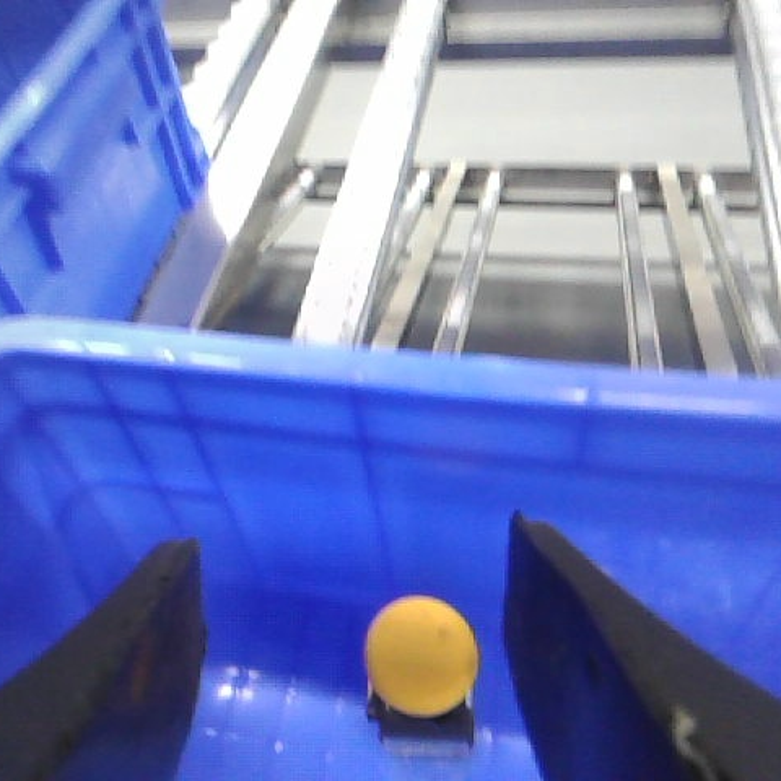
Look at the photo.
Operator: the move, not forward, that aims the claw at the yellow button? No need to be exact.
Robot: 3 centimetres right; 11 centimetres down
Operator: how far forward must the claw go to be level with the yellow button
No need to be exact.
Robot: 12 centimetres
